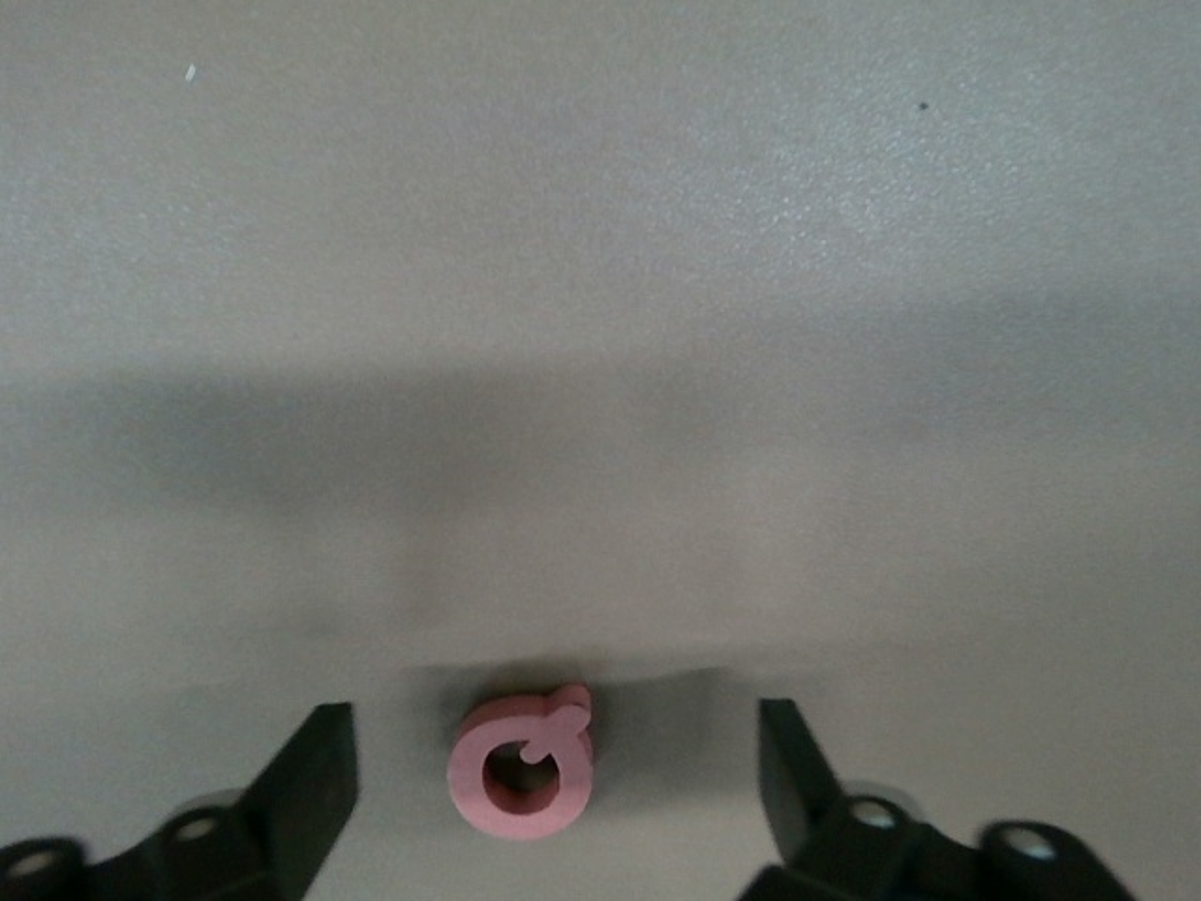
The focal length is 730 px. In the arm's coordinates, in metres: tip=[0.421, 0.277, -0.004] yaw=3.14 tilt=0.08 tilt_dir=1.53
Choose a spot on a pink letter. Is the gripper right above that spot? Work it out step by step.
Pink letter: at (522, 766)
Where the gripper would land: (557, 717)
Error right in the picture ~ -0.008 m
Error up in the picture ~ -0.014 m
Picture right, in the arm's axes = (cos(yaw), sin(yaw)) = (cos(3.14), sin(3.14)) = (-1.000, 0.002)
Picture up, in the arm's axes = (-sin(yaw), cos(yaw)) = (-0.002, -1.000)
Move = error right * picture right + error up * picture up = -0.008 * (-1.000, 0.002) + (-0.014) * (-0.002, -1.000) = (0.008, 0.014) m
Target = tip + move = (0.421, 0.277) + (0.008, 0.014) = (0.429, 0.291) m
Distance to move = sqrt(0.008**2 + 0.014**2) = 0.016 m
Lined up (within 0.02 m)? 0.016 < 0.02, so yes
